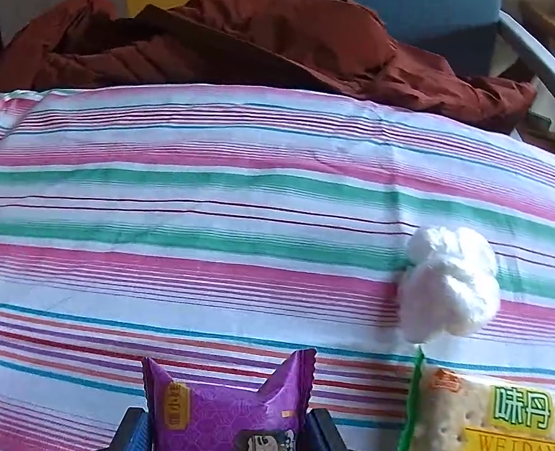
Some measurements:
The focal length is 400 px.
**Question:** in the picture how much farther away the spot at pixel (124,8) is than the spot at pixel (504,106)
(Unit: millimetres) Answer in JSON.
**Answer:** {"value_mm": 332}

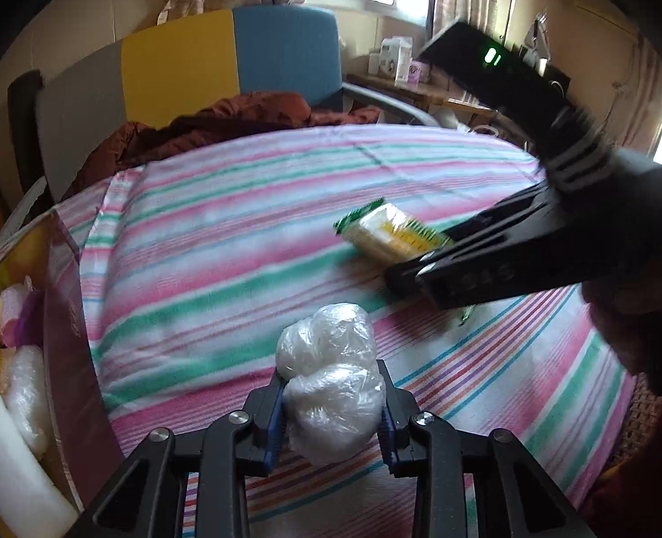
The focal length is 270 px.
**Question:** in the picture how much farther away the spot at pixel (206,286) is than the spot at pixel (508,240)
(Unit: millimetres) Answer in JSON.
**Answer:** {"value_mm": 89}

